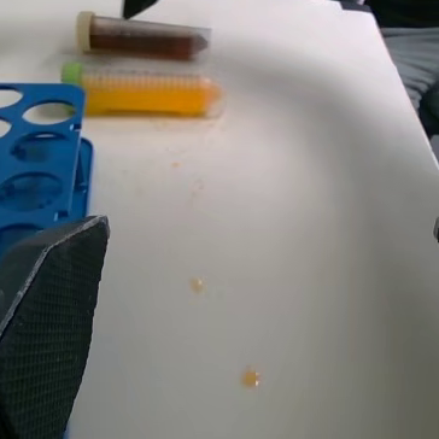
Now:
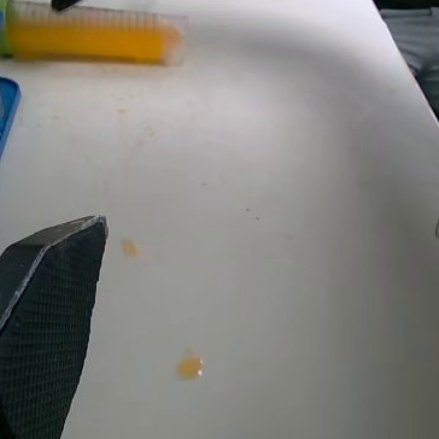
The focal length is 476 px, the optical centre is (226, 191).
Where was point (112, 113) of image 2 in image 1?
[169, 167]
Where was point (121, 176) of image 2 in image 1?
[183, 225]
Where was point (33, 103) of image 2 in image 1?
[105, 160]
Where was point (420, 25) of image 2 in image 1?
[433, 43]
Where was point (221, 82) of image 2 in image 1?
[255, 134]
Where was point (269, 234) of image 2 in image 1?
[301, 273]
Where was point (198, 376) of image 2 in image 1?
[255, 387]
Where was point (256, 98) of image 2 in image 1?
[285, 148]
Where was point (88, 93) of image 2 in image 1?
[147, 148]
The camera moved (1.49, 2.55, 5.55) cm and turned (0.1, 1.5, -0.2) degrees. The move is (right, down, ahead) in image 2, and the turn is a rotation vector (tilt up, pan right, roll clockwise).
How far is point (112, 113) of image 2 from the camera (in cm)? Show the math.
In image 1: (169, 167)
Lens distortion: small
Corrected for the turn = (169, 167) rotated by (-0.1, -1.5, 0.2) degrees = (156, 168)
Parallax in y = 168 - 113 = 55 px
Pixels from centre = 168 - 191 = -23 px
Depth = (focal length * move down - pixels from centre * move ahead) / parallax = (476 * 2.55 - (-23) * 5.55) / 55 = (1213.8 - (-127.65)) / 55 = 1341.45 / 55 = 24.4 cm
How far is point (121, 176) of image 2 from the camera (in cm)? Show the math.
In image 1: (183, 225)
Lens distortion: small
Corrected for the turn = (183, 225) rotated by (-0.1, -1.5, 0.2) degrees = (170, 226)
Parallax in y = 226 - 176 = 50 px
Pixels from centre = 226 - 191 = 35 px
Depth = (focal length * move down - pixels from centre * move ahead) / parallax = (476 * 2.55 - 35 * 5.55) / 50 = (1213.8 - 194.25) / 50 = 1019.55 / 50 = 20.4 cm
